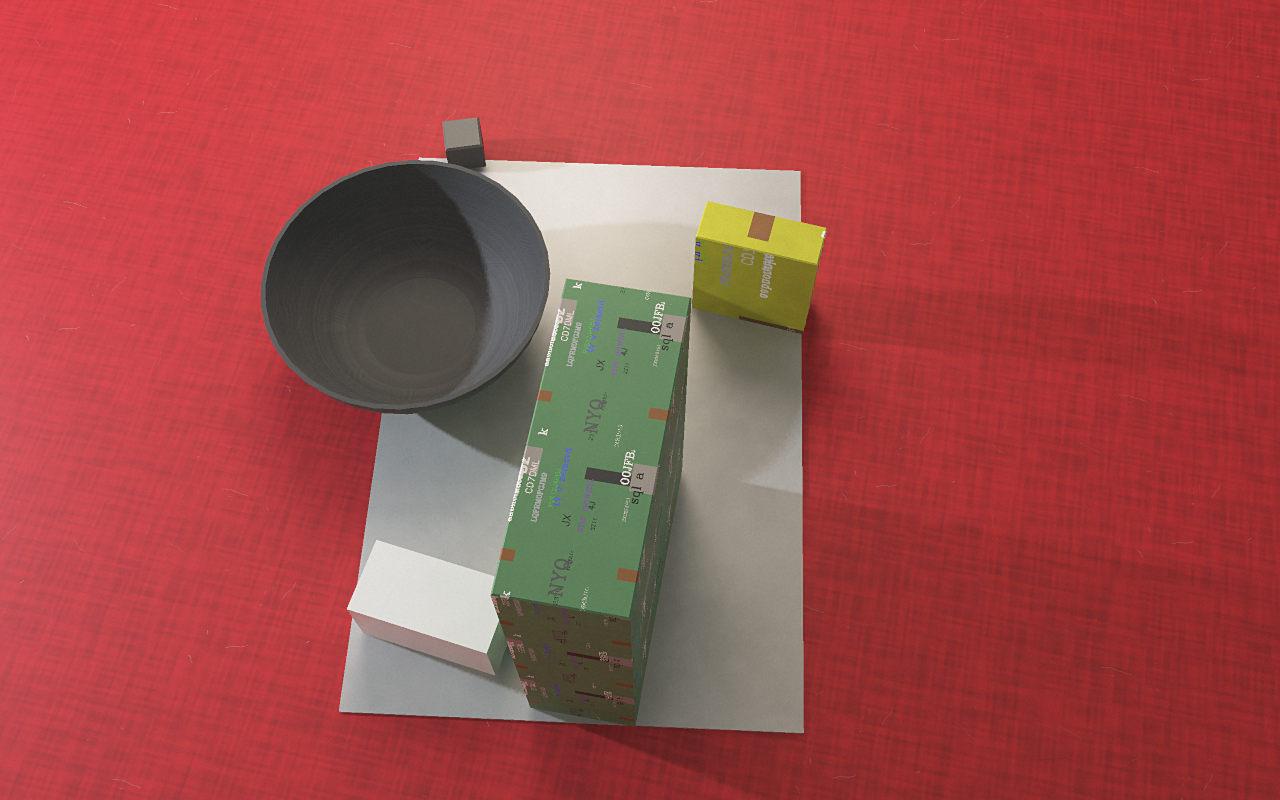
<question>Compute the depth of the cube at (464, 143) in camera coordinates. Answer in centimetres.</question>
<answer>about 90.8 centimetres</answer>
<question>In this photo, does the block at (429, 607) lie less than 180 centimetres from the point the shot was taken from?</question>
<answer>yep</answer>
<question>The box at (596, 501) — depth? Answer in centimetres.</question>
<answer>about 59.2 centimetres</answer>
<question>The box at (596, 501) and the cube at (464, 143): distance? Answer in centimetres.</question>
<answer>about 39.7 centimetres</answer>
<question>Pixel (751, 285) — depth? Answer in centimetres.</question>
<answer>about 83.4 centimetres</answer>
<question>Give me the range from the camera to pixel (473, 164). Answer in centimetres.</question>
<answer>about 92.5 centimetres</answer>
